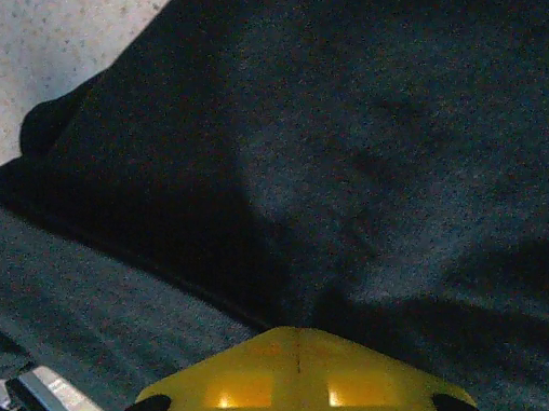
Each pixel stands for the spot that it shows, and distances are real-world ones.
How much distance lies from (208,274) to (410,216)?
0.073 m

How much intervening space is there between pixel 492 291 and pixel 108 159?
123mm

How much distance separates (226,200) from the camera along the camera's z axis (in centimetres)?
12.7

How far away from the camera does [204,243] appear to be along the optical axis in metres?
0.138

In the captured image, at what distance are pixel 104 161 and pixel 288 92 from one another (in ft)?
0.253

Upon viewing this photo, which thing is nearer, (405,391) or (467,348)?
(405,391)

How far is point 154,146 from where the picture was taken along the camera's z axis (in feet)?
0.438

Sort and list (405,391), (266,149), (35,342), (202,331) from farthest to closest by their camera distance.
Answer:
(35,342)
(202,331)
(266,149)
(405,391)

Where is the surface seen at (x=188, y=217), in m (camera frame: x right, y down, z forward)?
(-0.027, 0.004, 0.137)

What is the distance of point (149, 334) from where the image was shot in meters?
0.162

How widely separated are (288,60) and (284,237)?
48 millimetres

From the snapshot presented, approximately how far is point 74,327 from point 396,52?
17.4 cm

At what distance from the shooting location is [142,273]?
13.9 cm

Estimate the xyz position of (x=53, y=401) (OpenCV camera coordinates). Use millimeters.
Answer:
(-216, 193, 427)

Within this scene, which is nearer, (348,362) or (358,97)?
(348,362)

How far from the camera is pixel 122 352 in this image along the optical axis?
182mm

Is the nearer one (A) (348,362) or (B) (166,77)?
(A) (348,362)

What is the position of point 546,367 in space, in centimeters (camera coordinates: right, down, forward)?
(6.0, 3.6, 9.1)

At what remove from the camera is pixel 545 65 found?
7.4cm

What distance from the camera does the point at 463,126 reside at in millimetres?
85

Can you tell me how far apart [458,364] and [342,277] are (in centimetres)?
3.5

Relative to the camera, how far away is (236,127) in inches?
4.50

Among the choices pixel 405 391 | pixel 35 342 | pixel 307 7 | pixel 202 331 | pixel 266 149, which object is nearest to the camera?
pixel 405 391
